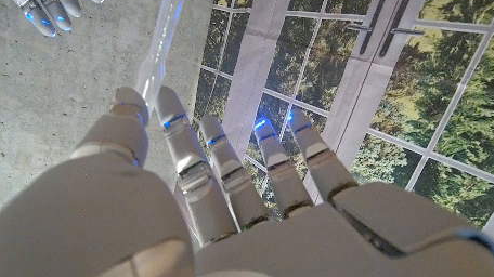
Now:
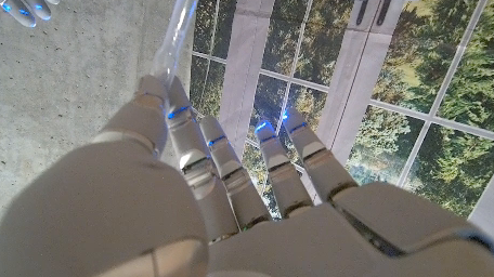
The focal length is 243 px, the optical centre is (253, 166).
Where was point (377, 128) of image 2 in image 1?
[374, 157]
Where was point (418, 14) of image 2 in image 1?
[421, 49]
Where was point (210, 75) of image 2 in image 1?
[216, 89]
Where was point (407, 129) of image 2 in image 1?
[404, 161]
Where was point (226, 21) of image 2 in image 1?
[236, 39]
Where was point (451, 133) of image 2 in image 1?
[448, 170]
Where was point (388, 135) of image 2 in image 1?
[385, 166]
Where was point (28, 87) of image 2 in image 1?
[37, 83]
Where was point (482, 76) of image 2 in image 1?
[482, 116]
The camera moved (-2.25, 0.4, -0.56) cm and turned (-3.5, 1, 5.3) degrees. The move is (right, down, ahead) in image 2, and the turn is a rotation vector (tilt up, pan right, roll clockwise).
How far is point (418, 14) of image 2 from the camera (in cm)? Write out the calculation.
In image 1: (421, 49)
Lens distortion: small, but non-square pixels can throw off triangulation
Estimated depth ~ 44.0 cm
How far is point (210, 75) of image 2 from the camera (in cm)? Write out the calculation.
In image 1: (216, 89)
Lens distortion: small, but non-square pixels can throw off triangulation
Estimated depth ~ 86.0 cm
